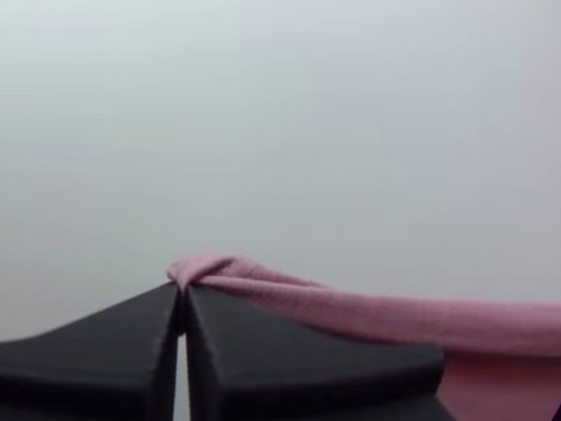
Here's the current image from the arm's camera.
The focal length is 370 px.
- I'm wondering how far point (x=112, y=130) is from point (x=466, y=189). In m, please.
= 0.50
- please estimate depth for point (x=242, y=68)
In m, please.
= 0.47
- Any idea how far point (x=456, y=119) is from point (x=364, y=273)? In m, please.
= 0.25
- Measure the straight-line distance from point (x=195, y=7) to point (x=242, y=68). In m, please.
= 0.13
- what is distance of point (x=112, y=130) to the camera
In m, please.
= 0.45
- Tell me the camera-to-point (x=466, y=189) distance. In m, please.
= 0.49
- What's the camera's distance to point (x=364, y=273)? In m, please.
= 0.47
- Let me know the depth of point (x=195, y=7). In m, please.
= 0.47
